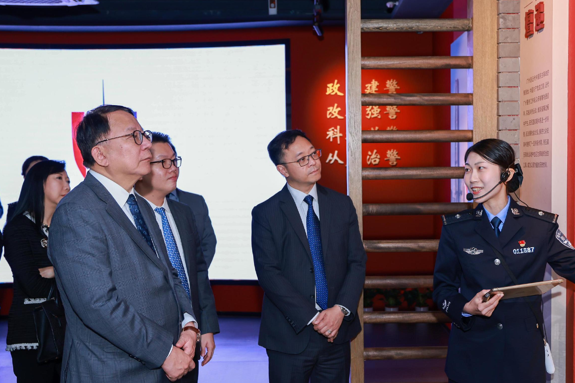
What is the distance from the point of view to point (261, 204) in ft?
11.2

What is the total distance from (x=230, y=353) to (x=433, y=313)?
3.73m

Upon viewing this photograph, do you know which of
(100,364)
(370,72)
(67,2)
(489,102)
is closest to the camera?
(100,364)

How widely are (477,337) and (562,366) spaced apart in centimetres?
69

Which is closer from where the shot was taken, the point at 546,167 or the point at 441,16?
the point at 546,167

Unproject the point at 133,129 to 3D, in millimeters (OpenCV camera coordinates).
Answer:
(-574, -231, 2446)

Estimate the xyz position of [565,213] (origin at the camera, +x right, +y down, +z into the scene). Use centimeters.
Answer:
(135, 10, 296)

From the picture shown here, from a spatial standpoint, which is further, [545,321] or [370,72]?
[370,72]

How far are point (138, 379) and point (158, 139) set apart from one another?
1.73 meters

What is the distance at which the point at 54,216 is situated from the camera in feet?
7.70

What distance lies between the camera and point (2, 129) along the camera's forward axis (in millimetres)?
8093

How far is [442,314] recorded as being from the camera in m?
3.27

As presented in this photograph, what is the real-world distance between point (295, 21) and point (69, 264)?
19.8ft

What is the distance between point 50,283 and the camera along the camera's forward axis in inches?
135

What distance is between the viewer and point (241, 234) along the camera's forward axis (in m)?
7.95

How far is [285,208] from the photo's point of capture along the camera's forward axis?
3.28 meters

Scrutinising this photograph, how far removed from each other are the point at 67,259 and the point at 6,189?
648cm

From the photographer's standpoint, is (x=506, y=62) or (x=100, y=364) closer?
(x=100, y=364)

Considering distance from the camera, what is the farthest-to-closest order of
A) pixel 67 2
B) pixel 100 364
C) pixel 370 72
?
pixel 370 72 > pixel 67 2 > pixel 100 364

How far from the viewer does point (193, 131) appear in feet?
26.1

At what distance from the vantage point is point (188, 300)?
270 cm

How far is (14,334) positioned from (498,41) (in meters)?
3.06

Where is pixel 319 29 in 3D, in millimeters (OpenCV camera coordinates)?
(385, -1919, 7526)
